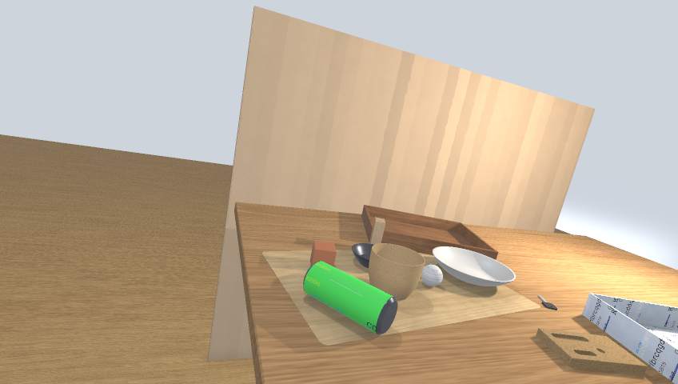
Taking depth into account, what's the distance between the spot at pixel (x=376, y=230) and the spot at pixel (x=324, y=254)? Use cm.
17 cm.
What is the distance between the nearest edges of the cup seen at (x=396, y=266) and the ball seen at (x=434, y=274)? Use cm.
4 cm.
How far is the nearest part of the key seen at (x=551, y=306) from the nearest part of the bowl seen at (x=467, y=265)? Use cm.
6 cm.
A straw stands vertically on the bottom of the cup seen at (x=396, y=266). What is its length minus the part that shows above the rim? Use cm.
6 cm.
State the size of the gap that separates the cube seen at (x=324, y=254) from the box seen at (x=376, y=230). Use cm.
12 cm.
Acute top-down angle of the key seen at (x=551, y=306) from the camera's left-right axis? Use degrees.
84°.
